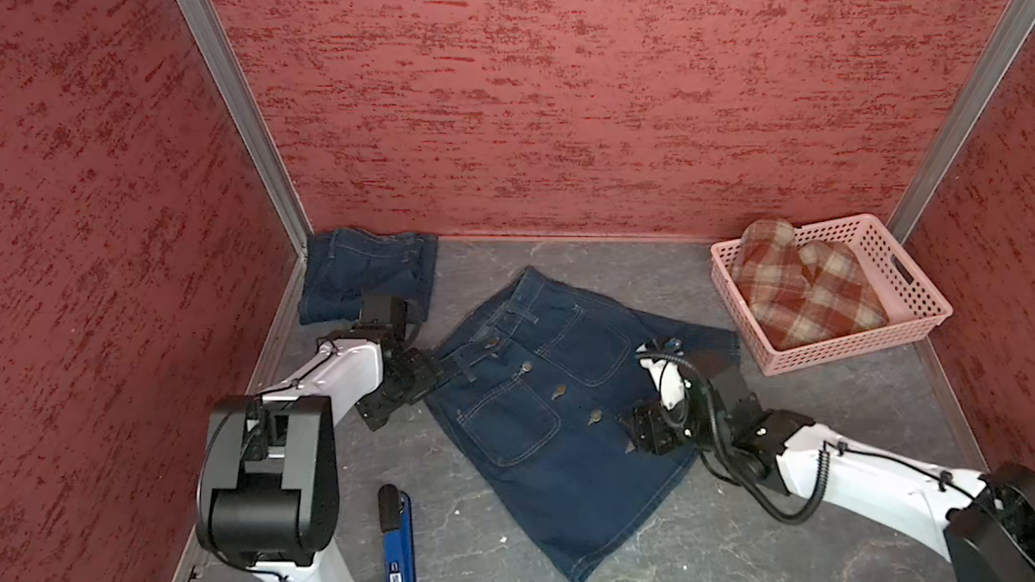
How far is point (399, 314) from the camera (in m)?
0.818
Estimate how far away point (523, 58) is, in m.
0.964
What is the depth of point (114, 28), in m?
0.758
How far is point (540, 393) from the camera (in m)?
1.007
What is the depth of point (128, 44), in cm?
77.9
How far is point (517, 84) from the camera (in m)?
1.000
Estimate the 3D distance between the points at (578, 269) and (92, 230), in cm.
74.5
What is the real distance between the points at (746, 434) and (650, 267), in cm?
57.8
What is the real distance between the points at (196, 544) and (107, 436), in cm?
25.2
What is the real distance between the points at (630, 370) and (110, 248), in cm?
74.4
